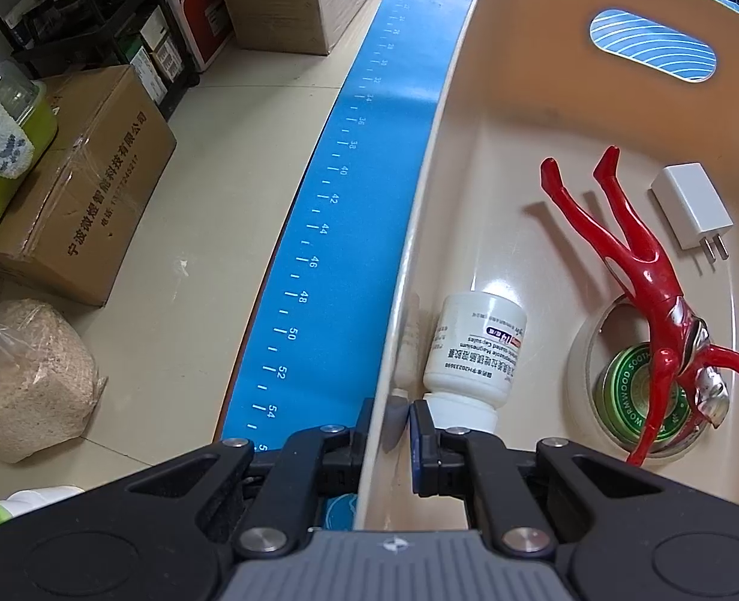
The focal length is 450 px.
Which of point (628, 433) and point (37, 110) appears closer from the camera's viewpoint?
point (628, 433)

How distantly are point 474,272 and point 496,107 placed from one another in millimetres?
110

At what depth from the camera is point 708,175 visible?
0.753ft

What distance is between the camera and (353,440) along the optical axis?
101mm

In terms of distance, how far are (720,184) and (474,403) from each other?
231 mm

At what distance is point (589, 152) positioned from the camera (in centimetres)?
24.8

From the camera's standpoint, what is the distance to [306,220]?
0.245m

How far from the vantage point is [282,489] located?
0.071 meters

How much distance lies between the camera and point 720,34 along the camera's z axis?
0.518 ft

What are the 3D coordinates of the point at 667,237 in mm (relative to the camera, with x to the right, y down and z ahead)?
(179, -39, 226)

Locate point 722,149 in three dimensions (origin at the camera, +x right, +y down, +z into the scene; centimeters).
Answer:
(22.6, -10.0, 21.2)

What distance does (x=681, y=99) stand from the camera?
20.6 centimetres

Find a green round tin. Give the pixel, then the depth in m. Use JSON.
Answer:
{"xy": [636, 397], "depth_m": 0.178}

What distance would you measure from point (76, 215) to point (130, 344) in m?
0.245

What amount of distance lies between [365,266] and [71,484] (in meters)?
0.772

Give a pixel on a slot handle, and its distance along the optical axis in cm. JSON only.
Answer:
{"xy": [516, 0], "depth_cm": 18.6}

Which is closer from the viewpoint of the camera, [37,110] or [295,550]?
[295,550]

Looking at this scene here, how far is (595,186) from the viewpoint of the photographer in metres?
0.240

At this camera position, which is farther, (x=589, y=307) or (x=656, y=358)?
(x=589, y=307)

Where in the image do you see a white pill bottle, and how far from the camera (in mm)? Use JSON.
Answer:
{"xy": [473, 354], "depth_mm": 179}
